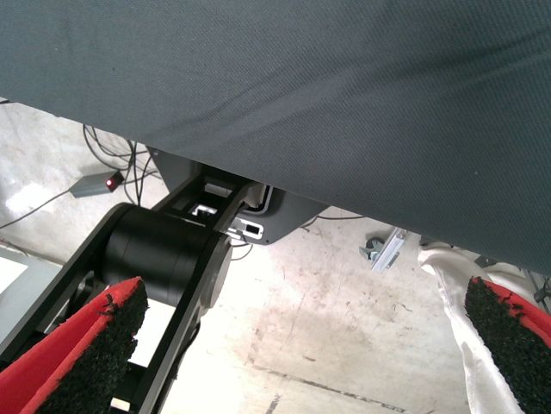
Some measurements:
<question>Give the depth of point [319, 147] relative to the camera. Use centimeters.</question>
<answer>~14.4 centimeters</answer>
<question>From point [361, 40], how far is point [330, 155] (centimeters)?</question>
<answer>~4.7 centimeters</answer>
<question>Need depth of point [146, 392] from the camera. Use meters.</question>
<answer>~0.335 meters</answer>
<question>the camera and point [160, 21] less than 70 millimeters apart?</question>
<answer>no</answer>
